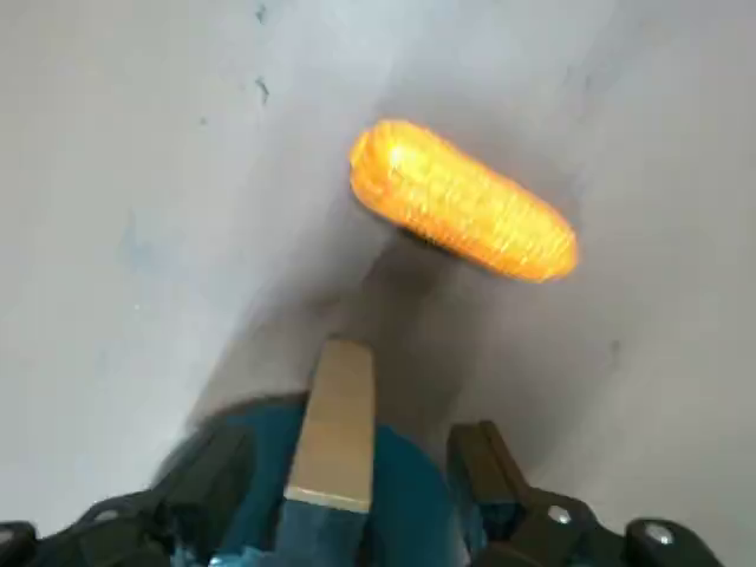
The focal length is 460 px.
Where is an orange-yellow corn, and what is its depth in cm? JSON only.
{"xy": [410, 176], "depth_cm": 21.0}
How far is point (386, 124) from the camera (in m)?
0.214
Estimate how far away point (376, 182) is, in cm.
21.3
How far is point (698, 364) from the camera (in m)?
0.297
